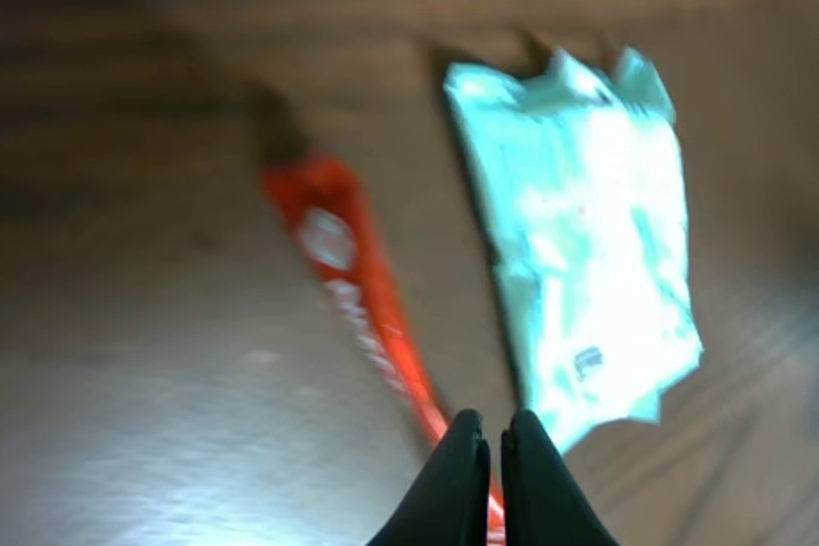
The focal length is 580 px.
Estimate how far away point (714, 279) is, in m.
0.258
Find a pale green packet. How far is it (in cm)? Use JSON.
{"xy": [566, 131], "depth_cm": 17.5}
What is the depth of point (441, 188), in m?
0.186
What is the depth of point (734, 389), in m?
0.267
